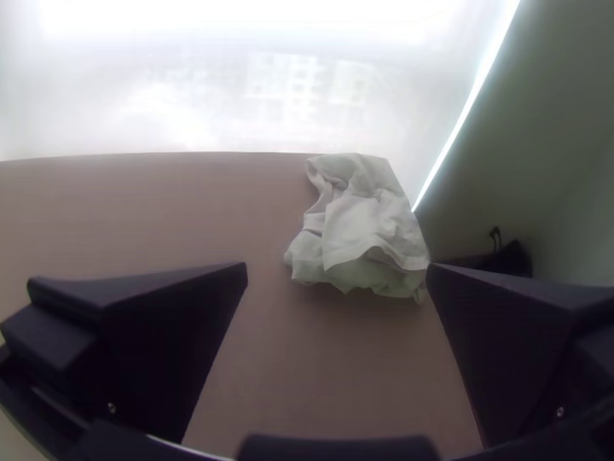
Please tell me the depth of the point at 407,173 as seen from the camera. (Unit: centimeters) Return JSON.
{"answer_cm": 86.7}
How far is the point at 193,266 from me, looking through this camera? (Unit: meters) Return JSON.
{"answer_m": 0.385}
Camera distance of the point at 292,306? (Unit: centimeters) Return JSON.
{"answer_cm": 37.4}
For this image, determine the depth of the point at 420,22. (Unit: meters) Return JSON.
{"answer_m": 0.482}
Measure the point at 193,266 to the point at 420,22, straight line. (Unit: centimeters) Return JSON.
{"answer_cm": 64.6}
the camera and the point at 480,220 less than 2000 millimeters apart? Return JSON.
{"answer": true}
